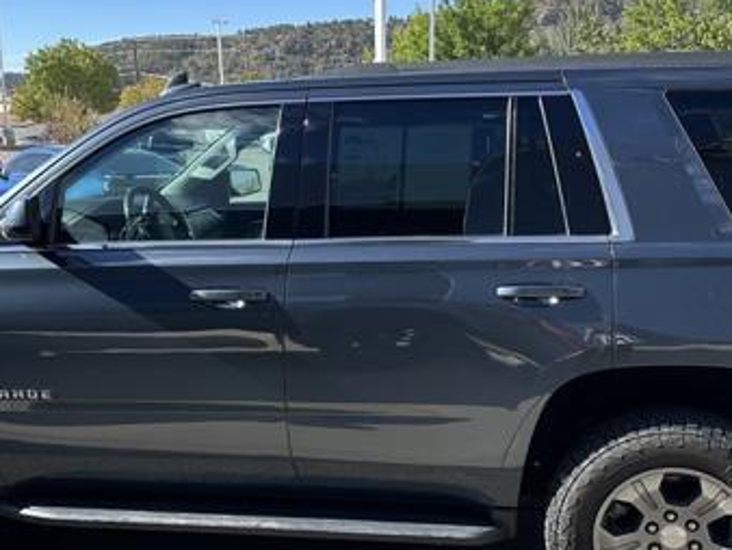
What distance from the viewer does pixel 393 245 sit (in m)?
3.19

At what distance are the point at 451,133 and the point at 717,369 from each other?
1132 mm

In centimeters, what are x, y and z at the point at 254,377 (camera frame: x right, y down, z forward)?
(-37, 34, 325)

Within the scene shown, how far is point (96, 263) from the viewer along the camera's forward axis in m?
3.36

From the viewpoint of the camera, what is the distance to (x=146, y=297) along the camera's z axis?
3.28 metres

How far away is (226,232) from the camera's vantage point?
11.1 feet

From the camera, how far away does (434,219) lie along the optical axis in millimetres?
3216

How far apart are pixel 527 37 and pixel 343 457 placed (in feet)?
173

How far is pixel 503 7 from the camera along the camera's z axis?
50191 mm

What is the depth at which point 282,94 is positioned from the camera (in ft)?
11.3

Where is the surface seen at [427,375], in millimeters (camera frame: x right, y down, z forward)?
(197, 322, 3135)

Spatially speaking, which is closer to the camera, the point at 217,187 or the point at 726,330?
the point at 726,330

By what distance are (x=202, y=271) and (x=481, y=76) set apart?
3.72 feet

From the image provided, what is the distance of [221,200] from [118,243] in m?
0.39

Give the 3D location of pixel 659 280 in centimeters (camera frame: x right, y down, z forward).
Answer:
(89, 2, 298)

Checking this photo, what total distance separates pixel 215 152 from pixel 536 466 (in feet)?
5.10

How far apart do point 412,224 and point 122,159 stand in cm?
108

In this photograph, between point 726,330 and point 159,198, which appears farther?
point 159,198

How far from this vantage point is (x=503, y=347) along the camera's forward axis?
121 inches

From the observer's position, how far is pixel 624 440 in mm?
3064
